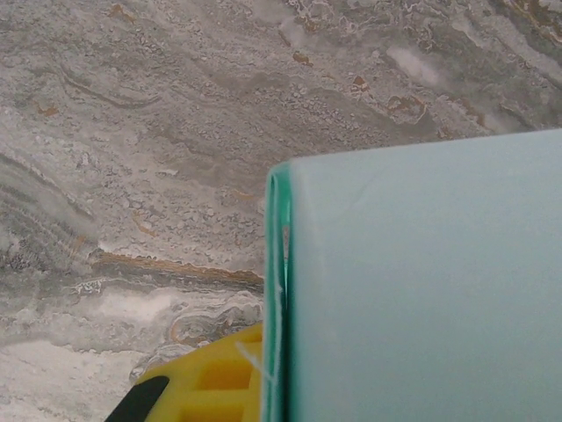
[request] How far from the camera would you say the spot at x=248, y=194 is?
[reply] 17.9cm
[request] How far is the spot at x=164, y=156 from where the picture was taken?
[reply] 17.6cm
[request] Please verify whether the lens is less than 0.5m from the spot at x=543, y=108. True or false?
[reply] true
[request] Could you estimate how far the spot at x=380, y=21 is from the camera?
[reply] 19.3cm
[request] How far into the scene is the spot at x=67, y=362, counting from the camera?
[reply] 16.4cm
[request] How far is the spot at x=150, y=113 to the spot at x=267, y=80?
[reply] 6.3cm
